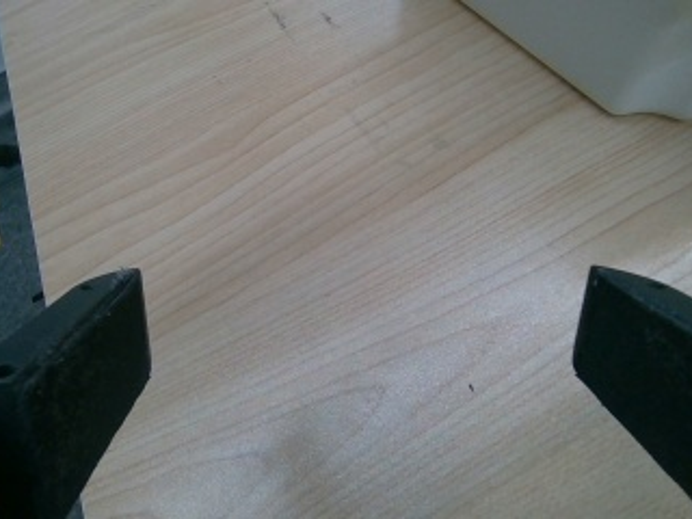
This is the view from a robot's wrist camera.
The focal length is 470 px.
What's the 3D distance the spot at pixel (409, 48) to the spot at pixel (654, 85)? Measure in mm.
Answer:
100 millimeters
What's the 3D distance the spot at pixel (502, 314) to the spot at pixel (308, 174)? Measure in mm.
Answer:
93 millimeters
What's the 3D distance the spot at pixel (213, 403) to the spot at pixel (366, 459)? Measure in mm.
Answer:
53 millimeters
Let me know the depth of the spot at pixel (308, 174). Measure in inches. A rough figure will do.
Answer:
8 inches
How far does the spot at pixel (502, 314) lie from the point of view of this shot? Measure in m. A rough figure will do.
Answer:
0.15 meters
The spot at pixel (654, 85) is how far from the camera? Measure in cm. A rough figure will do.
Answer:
16 centimeters
